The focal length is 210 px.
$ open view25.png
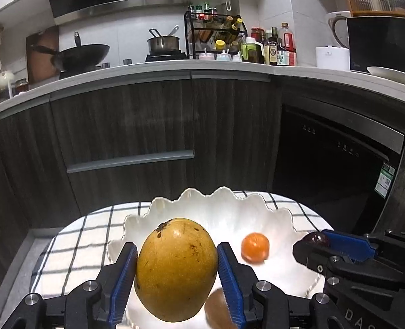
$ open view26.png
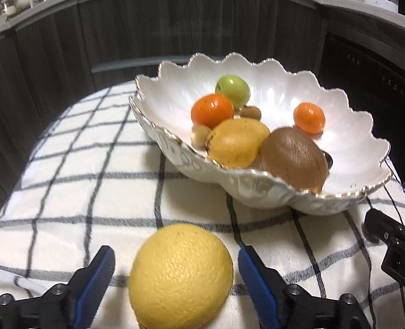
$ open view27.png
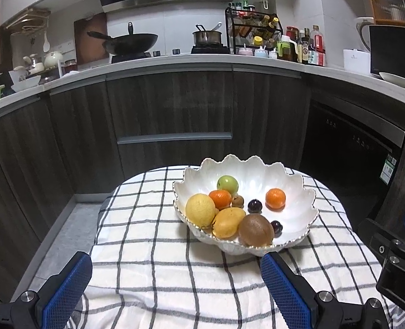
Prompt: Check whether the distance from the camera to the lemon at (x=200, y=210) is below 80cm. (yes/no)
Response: Yes

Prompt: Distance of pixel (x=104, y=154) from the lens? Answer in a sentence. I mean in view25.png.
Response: The estimated depth of pixel (x=104, y=154) from the camera is 81.6cm.

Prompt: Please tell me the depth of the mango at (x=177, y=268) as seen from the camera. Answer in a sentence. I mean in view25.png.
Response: The depth of the mango at (x=177, y=268) is 8.9cm.

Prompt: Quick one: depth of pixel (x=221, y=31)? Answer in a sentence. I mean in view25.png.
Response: Looking through the camera, pixel (x=221, y=31) is about 106.5cm away.

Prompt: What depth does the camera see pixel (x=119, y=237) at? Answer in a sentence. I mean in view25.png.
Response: Along the camera's viewing axis, pixel (x=119, y=237) is 34.4cm out.

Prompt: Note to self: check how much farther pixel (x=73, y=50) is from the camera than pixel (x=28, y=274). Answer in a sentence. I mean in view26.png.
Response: Compared with pixel (x=28, y=274), pixel (x=73, y=50) is farther from the lens by 55.6cm.

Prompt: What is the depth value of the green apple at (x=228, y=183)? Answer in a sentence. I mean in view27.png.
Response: The camera sees the green apple at (x=228, y=183) at a depth of 43.9cm.

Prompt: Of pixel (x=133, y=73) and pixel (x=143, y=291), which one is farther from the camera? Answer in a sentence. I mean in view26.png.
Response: Looking at pixel (x=143, y=291) and pixel (x=133, y=73), the one further back is pixel (x=133, y=73).

